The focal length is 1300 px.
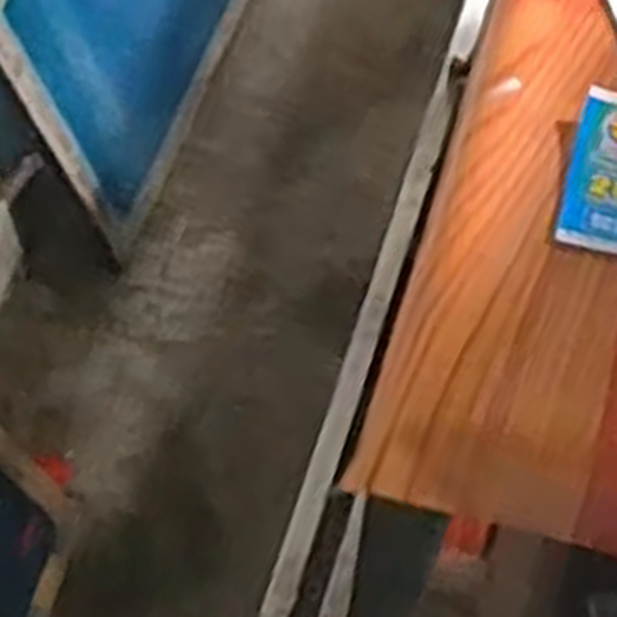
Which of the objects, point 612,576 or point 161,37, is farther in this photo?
point 161,37

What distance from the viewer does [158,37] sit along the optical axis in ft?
6.283

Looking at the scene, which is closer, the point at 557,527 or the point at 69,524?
the point at 557,527

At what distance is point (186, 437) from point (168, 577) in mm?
191

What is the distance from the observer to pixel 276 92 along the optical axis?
2.126 m

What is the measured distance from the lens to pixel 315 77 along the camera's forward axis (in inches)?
80.16

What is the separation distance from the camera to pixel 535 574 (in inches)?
31.56

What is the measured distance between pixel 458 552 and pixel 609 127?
1.399 feet

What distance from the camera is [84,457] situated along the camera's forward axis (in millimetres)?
1786

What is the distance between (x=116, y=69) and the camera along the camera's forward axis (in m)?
1.806

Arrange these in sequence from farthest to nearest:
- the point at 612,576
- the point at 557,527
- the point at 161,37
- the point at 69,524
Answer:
the point at 161,37, the point at 69,524, the point at 612,576, the point at 557,527

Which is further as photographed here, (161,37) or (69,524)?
(161,37)

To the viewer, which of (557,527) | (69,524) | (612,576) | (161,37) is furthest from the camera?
(161,37)

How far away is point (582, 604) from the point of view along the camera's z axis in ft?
2.573

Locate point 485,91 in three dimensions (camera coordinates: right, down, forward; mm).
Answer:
(63, -77, 469)

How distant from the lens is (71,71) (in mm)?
1682

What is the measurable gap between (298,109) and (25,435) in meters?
0.652

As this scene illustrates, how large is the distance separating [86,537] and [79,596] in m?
0.078

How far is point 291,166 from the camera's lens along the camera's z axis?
201.4cm

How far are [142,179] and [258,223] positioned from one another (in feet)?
0.612

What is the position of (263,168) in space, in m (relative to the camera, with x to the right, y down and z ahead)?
(-0.070, -0.216, 2.015)

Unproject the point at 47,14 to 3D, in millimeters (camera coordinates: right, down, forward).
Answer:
(-326, -367, 1635)

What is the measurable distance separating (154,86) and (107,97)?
0.507ft
